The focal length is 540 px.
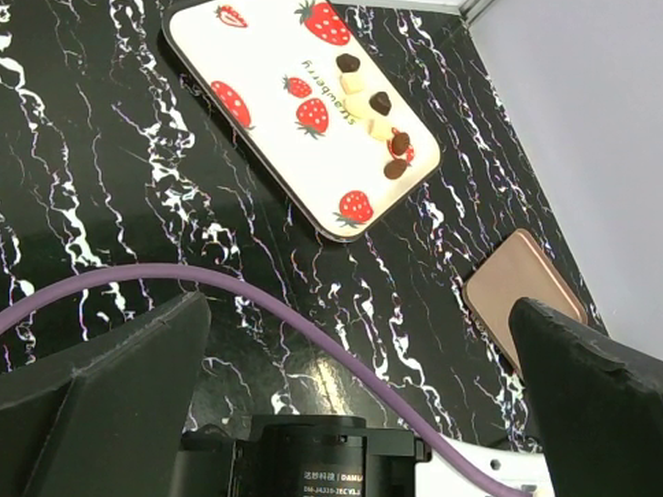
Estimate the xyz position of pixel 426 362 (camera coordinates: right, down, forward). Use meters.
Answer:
(0.118, 0.140, 0.654)

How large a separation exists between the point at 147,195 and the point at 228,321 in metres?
0.155

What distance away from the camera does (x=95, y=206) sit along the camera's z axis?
0.535m

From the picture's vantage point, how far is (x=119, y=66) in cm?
59.7

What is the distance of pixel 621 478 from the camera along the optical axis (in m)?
0.085

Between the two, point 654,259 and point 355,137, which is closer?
point 355,137

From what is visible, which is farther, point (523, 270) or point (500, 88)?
point (500, 88)

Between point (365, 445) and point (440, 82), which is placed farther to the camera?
point (440, 82)

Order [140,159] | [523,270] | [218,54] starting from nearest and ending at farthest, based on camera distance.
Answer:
[140,159], [218,54], [523,270]

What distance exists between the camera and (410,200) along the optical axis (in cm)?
73.3

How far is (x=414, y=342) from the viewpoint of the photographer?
657 millimetres

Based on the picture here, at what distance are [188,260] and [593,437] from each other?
0.503 meters

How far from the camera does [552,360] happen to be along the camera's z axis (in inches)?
4.59

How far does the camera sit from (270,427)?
0.267 m

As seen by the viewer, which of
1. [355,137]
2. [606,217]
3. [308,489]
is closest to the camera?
[308,489]

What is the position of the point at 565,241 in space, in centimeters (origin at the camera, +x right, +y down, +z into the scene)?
(39.1, -1.1, 86.8)

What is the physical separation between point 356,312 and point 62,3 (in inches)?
18.63

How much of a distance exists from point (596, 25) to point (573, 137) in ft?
0.586

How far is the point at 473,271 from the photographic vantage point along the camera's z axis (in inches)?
29.24

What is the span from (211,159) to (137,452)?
1.747 ft

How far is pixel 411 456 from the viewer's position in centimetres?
25.5

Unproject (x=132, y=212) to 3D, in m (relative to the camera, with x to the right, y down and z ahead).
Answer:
(-0.200, -0.036, 0.549)

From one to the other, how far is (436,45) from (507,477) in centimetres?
77.9
